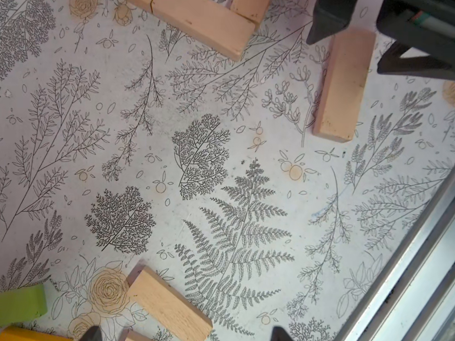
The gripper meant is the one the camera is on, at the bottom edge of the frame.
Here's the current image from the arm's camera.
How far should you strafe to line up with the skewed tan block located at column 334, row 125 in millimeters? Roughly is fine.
124 to the right

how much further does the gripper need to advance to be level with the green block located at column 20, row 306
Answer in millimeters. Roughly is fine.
103

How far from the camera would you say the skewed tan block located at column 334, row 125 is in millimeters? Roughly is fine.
234

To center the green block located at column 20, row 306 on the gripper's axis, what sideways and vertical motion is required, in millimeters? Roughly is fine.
145 to the left, 108 down

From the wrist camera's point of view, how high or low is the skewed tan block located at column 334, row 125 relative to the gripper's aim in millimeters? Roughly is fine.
22 up

